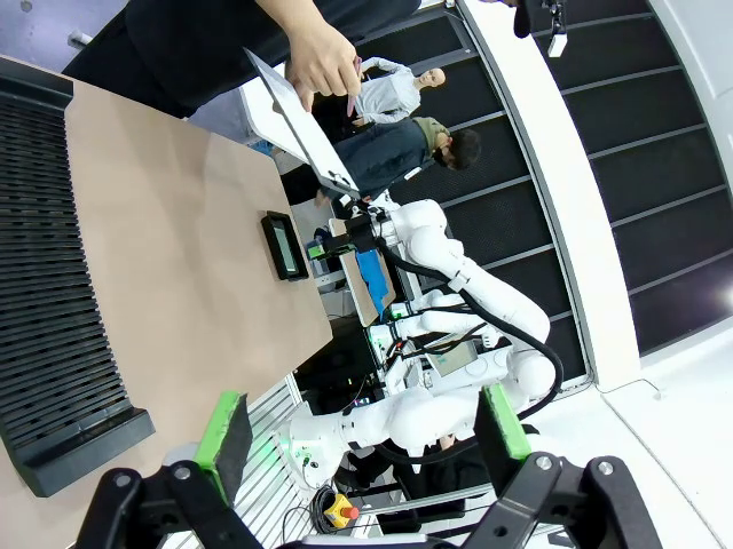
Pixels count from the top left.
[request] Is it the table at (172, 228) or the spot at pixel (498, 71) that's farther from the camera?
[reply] the spot at pixel (498, 71)
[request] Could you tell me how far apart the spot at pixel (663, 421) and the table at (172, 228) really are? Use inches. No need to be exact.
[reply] 170 in
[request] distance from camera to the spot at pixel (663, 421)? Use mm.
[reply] 3132 mm
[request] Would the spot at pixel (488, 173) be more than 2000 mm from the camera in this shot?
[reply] yes
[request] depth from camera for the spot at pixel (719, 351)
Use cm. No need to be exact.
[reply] 361 cm
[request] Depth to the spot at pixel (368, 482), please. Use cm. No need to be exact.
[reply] 271 cm
